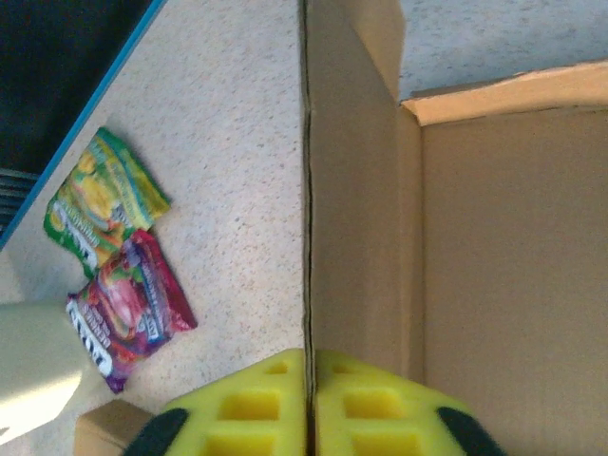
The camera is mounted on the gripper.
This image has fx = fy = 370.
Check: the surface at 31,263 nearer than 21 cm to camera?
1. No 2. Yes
1. No
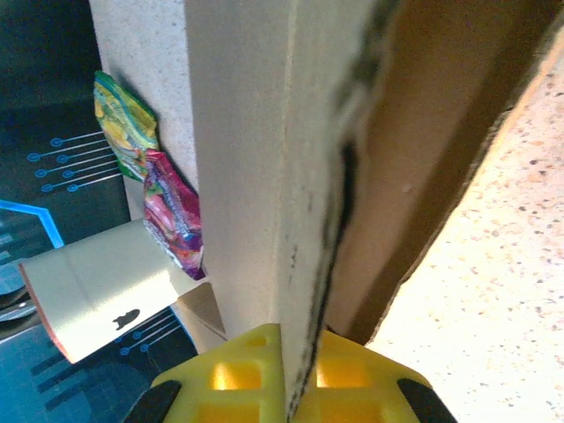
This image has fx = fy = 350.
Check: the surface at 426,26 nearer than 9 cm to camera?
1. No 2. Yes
1. No
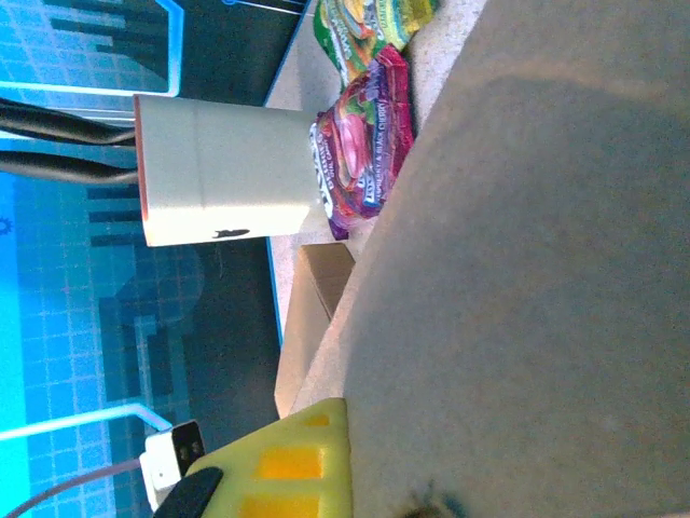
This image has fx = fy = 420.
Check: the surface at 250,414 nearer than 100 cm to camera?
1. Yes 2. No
1. Yes
